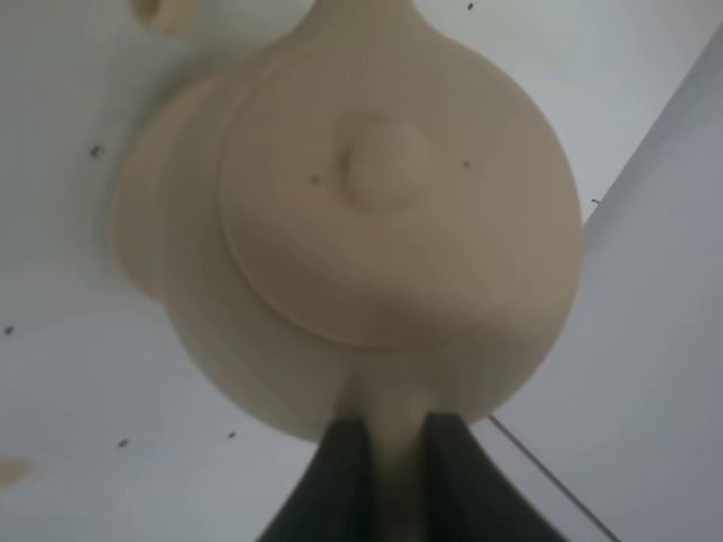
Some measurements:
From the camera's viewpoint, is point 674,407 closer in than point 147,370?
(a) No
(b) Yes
a

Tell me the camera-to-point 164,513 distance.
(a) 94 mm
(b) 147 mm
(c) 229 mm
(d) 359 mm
d

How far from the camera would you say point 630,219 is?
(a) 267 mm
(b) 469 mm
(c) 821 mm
b

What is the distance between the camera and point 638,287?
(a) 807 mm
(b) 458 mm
b

